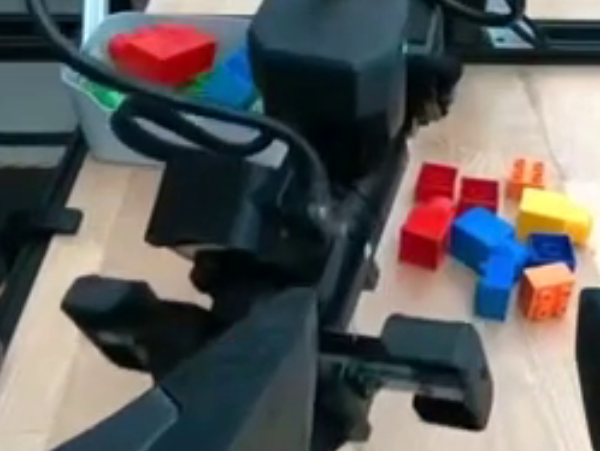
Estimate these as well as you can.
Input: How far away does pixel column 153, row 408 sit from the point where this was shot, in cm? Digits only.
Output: 7.4
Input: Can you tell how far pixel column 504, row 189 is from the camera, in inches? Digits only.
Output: 25.9
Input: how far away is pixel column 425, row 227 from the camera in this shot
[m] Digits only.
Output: 0.573
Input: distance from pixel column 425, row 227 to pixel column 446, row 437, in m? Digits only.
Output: 0.162
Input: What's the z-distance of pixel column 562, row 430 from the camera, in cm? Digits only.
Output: 47.3
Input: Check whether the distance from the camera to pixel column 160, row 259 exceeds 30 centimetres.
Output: Yes
